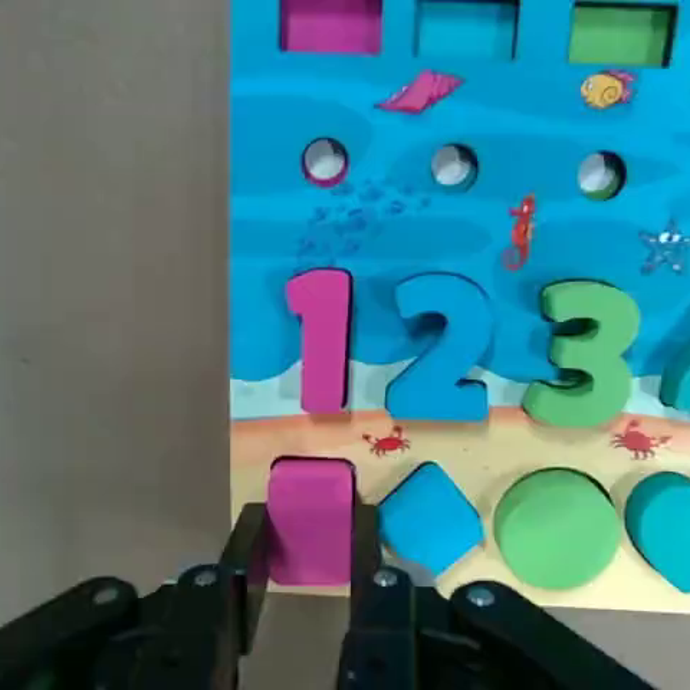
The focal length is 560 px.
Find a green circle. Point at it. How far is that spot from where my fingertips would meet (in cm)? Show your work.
Where the fingertips would meet: at (312, 533), depth ≈ 15.6 cm
Green circle: at (555, 521), depth ≈ 15.2 cm
Forward = object depth - fingertip depth = 15.2 - 15.6 = -0.4 cm
Right of the fingertips ≈ 6.7 cm
Down from the fingertips ≈ -0.5 cm
Straight-line distance = √(forward² + right² + down²) = √((-0.4)² + 6.7² + (-0.5)²) = 6.7 cm
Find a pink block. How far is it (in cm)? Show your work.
Location: (312, 489)
Edge pixels: (311, 457), (311, 585)
Size in the image = 585 - 457 = 128 px
Actual size ≈ 3.4 cm
Depth = focal length × actual size / size in the image = 560 × 3.4 / 128 = 14.9 cm
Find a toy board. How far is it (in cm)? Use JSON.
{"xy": [516, 214], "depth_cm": 14.0}
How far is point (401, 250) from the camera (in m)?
0.14
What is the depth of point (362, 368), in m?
0.15
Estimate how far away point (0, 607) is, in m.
0.18
